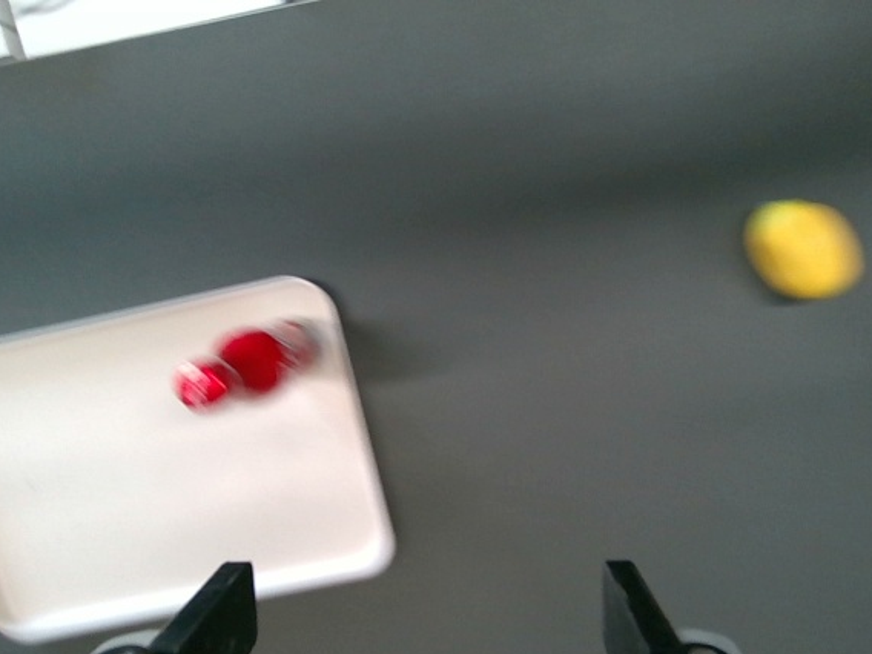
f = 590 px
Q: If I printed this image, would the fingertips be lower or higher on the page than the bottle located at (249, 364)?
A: Lower.
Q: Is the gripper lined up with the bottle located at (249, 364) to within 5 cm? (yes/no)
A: no
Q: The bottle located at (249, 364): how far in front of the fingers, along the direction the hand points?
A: About 8.9 in.
